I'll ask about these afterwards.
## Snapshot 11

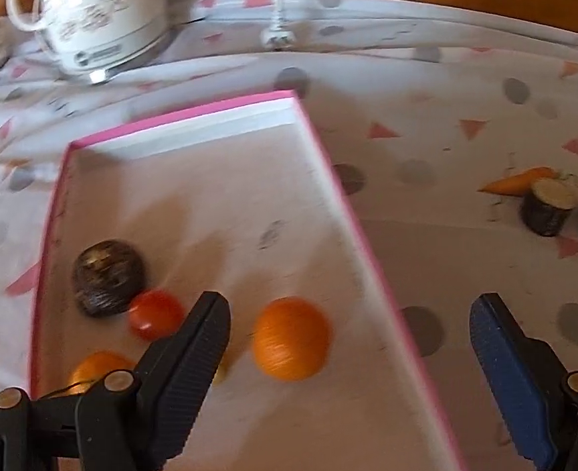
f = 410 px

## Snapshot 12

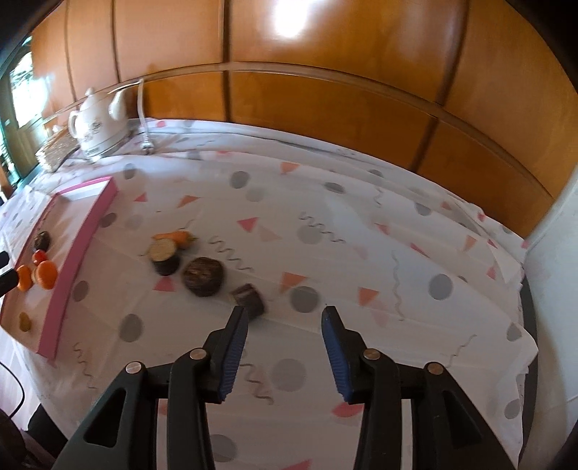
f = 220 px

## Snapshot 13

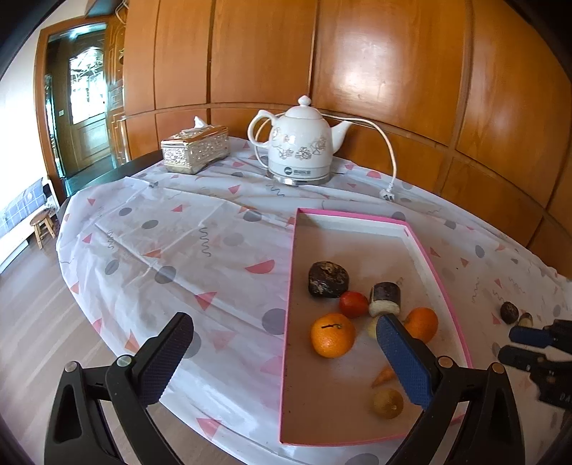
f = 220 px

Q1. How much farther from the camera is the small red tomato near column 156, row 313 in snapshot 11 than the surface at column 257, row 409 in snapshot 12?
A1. 48 mm.

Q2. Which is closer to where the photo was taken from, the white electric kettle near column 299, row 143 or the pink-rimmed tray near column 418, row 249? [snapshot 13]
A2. The pink-rimmed tray.

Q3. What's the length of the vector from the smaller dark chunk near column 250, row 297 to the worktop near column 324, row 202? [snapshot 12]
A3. 175 mm.

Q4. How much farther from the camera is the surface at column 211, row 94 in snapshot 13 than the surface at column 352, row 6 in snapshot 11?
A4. 164 mm.

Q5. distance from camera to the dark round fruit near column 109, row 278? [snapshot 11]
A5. 217 mm.

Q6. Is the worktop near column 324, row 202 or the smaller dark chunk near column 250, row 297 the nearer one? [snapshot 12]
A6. The smaller dark chunk.

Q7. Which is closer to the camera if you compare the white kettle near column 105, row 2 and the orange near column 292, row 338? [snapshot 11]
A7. The orange.

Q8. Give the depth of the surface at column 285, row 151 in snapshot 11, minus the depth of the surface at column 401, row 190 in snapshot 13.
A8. -183 mm.

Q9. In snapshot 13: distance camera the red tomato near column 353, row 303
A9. 209 mm.

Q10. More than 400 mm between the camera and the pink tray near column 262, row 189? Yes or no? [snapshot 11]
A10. No.

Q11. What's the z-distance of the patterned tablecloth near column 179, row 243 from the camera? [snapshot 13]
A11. 298 mm.

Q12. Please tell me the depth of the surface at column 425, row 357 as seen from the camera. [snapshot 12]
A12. 186 mm.

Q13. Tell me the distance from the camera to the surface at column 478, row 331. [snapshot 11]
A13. 100 mm.

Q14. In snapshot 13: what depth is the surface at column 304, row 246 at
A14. 302 mm.

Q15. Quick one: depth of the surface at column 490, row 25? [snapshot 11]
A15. 409 mm.

